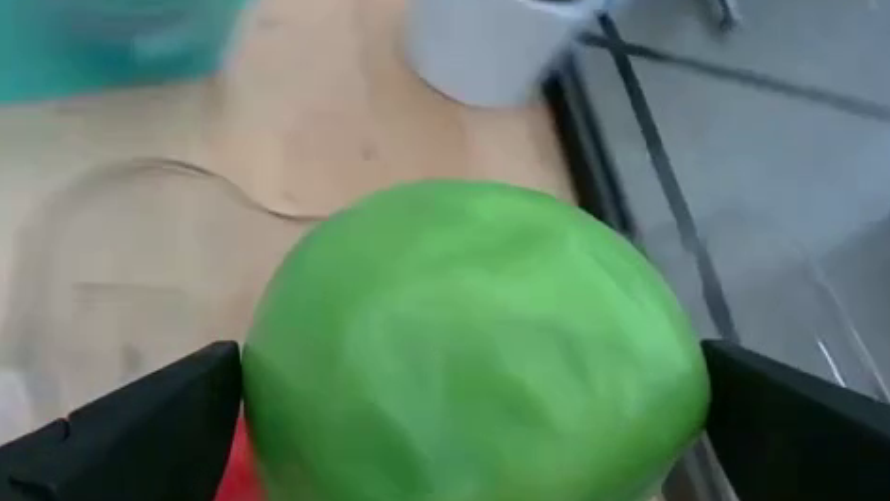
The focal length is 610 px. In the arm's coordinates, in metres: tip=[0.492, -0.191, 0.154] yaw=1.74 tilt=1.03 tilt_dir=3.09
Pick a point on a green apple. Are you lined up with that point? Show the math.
Green apple: pixel (473, 382)
Spot straight below the gripper: (467, 368)
Gap right in the image ≈ -0.013 m
Gap up in the image ≈ -0.016 m
Image right, in the arm's axes = (cos(yaw), sin(yaw)) = (cos(1.74), sin(1.74)) = (-0.168, 0.986)
Image up, in the arm's axes = (-sin(yaw), cos(yaw)) = (-0.986, -0.168)
Move = gap right × image right + gap up × image up = -0.013 × (-0.168, 0.986) + (-0.016) × (-0.986, -0.168) = (0.018, -0.010) m
New position = tip + move = (0.492, -0.191) + (0.018, -0.010) = (0.510, -0.201) m
Length of the move = √(0.018² + (-0.010)²) = 0.021 m
Lined up (within 0.02 m)? 0.021 ≥ 0.02, so no
